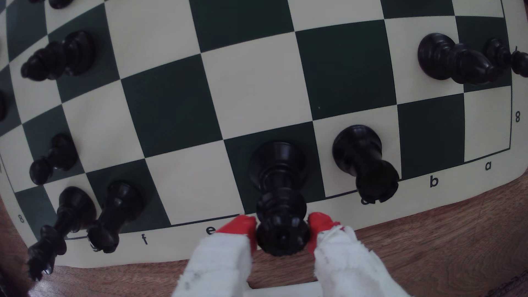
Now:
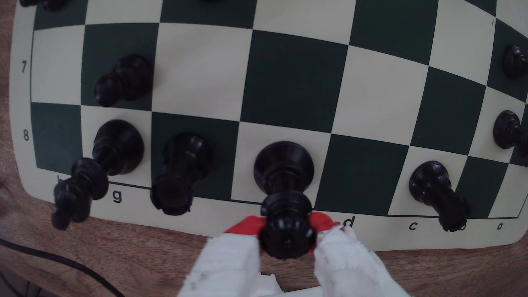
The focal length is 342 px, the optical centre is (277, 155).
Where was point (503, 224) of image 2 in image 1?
[492, 162]
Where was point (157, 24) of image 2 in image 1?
[61, 105]
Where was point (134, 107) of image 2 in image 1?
[73, 173]
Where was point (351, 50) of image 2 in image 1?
[205, 56]
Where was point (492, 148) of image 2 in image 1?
[428, 83]
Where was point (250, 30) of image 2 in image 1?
[119, 81]
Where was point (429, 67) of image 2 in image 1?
[296, 32]
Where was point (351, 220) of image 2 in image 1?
hidden
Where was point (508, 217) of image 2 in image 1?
[496, 151]
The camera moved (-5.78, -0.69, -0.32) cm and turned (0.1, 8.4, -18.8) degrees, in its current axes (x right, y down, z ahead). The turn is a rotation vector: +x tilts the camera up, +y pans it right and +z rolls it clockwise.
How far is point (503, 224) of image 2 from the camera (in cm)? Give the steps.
In image 1: (492, 162)
Lens distortion: too large to triangulate
Estimated depth ≈ 16.2 cm
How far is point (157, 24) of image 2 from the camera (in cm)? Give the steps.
In image 1: (61, 105)
Lens distortion: too large to triangulate
Estimated depth ≈ 11.2 cm
